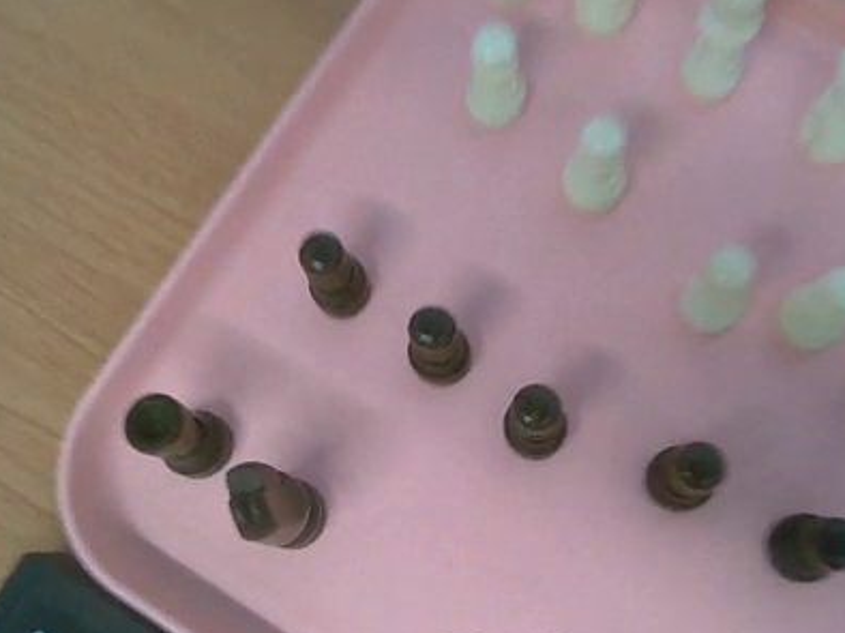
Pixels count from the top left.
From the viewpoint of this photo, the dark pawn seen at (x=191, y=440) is 19 cm away.
